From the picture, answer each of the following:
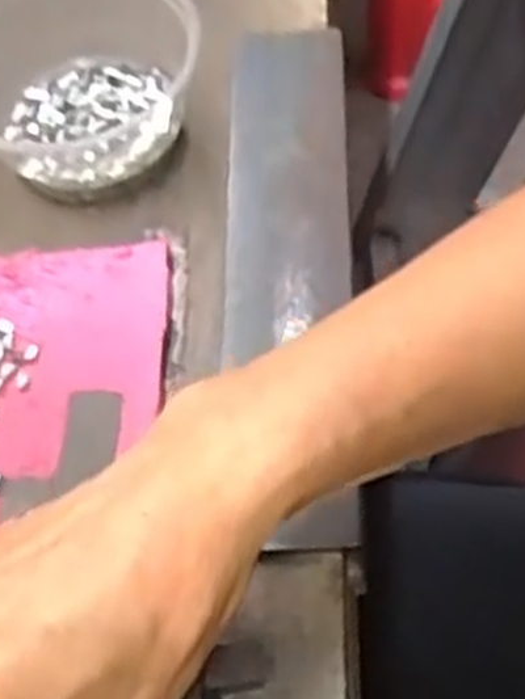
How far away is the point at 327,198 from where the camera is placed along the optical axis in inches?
17.03

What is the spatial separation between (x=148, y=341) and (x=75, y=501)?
0.122 m

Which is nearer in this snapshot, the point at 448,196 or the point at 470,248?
the point at 470,248

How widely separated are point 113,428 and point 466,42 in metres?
0.609

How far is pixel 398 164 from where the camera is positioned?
1007 millimetres

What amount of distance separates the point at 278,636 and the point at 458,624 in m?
0.162

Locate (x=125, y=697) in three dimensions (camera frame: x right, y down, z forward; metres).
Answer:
(-0.034, 0.086, 0.262)

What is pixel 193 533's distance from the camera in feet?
0.867

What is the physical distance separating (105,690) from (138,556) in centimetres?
3.3

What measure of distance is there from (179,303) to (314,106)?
10.9cm

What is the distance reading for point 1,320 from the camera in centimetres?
40.0

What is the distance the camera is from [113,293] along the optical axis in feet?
1.333

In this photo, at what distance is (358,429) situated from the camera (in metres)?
0.278

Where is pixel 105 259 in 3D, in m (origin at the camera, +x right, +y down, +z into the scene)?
(-0.060, -0.035, 0.414)

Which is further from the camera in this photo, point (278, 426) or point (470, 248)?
point (470, 248)

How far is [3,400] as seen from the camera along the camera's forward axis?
1.259 ft

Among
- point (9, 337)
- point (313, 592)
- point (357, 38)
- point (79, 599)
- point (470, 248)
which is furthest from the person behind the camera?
point (357, 38)

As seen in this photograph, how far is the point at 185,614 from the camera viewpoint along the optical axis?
0.262 metres

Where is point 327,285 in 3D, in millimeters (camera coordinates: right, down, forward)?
(25, -25, 408)

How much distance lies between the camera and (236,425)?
278 mm

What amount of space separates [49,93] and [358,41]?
42.01 inches

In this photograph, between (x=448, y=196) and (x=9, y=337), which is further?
(x=448, y=196)

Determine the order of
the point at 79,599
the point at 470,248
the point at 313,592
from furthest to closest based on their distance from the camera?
1. the point at 313,592
2. the point at 470,248
3. the point at 79,599
